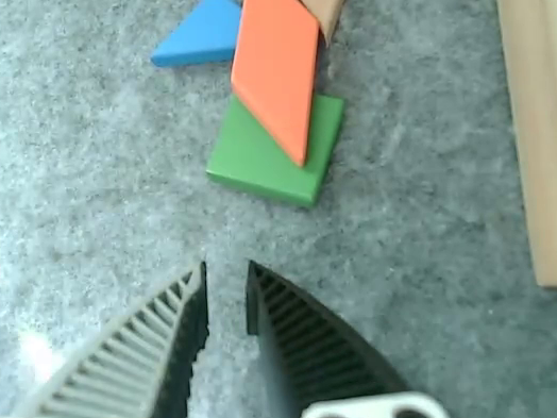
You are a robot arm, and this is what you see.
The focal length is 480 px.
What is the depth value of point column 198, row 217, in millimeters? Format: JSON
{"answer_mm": 140}
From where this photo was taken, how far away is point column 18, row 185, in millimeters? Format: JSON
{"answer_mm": 146}
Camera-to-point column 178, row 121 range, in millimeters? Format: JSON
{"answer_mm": 145}
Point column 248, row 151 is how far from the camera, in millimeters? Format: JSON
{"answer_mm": 138}
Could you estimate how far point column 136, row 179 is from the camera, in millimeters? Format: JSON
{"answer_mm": 142}
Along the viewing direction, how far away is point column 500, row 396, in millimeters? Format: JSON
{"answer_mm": 131}
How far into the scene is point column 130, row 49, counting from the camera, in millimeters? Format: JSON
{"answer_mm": 149}
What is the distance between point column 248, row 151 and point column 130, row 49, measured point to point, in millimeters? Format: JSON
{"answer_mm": 52}
